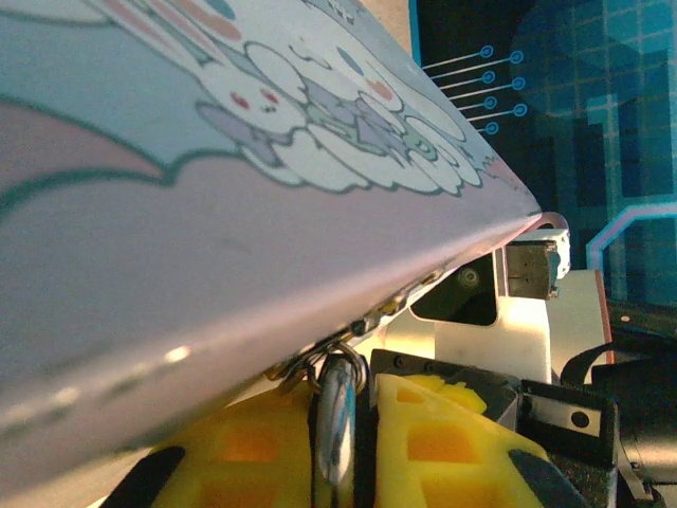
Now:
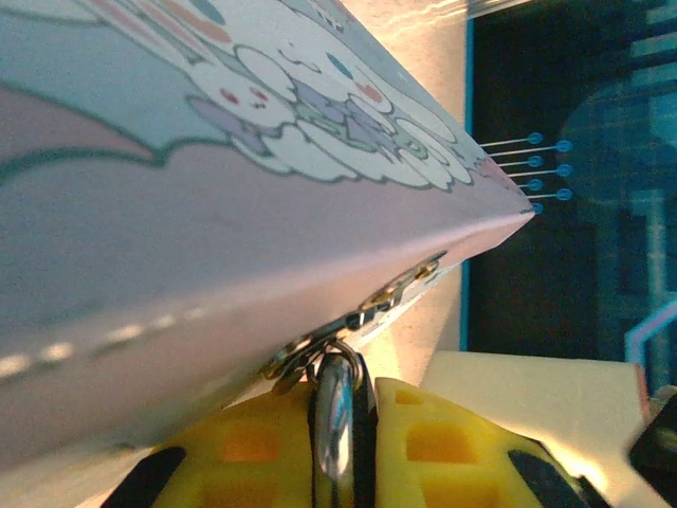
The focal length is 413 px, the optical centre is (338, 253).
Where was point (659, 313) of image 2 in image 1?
[616, 220]
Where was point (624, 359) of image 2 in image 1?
[586, 267]
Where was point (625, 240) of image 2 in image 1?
[582, 151]
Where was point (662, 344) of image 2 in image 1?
[619, 249]
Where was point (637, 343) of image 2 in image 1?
[597, 251]
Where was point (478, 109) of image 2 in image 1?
[425, 25]
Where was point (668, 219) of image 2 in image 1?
[622, 125]
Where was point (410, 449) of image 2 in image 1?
on the gripper
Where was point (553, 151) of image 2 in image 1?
[506, 64]
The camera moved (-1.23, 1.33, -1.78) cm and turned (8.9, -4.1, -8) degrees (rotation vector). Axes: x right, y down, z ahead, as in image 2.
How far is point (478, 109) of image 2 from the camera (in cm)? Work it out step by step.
Match in image 1: (425, 25)
Lens distortion: small
Without the rotation = (425, 25) rotated by (-8.9, 4.1, 8) degrees = (475, 114)
Parallax in y = 114 − 109 = 5 px, too small to triangulate
Depth ≈ 67.8 cm
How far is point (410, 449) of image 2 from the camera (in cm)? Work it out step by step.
Match in image 1: it moves with the camera, so can't triangulate
Depth ≈ 6.4 cm
